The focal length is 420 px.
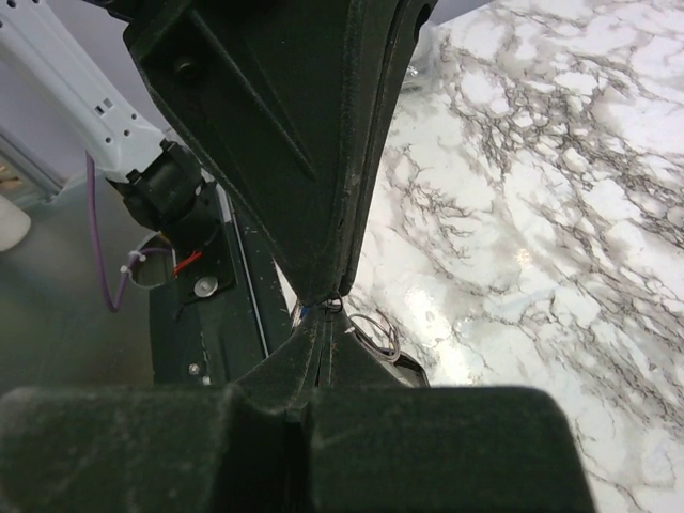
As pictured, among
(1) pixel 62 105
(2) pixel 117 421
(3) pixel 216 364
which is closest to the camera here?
(2) pixel 117 421

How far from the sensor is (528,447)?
31mm

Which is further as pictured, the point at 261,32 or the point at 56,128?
the point at 56,128

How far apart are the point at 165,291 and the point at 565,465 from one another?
0.55 m

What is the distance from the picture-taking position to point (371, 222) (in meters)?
0.50

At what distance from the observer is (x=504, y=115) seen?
548 millimetres

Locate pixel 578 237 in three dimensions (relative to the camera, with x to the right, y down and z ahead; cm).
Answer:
(23.7, -2.1, 42.1)

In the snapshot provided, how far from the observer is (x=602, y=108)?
0.51 m

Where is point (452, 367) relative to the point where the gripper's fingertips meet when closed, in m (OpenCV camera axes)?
(0.104, 0.079, 0.232)

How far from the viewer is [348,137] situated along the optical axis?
10.0 cm

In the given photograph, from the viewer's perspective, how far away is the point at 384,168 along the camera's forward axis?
549mm

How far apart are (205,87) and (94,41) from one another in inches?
25.37

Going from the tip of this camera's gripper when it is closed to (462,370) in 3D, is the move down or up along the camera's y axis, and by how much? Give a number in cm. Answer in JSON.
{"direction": "down", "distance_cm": 8.1}

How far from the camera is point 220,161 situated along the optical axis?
0.378ft

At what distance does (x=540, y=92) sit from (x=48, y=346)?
0.71 metres

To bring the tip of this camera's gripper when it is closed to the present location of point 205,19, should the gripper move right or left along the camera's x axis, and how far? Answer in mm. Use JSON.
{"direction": "left", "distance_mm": 27}

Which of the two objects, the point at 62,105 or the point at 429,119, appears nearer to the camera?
the point at 62,105

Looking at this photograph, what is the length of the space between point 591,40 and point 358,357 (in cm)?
69.1

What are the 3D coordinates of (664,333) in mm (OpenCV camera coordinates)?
(270, 64, 351)

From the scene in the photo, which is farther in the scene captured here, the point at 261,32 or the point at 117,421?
the point at 261,32

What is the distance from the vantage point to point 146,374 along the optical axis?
1.501ft

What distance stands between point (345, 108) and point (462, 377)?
0.33 metres

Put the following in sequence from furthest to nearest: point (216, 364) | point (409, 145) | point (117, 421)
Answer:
point (409, 145), point (216, 364), point (117, 421)

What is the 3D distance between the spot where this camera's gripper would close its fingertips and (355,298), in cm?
30.1

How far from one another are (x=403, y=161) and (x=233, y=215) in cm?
23.8

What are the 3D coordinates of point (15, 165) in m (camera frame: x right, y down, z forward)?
(-0.527, -0.150, 0.663)

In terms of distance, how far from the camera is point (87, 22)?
1.913 feet
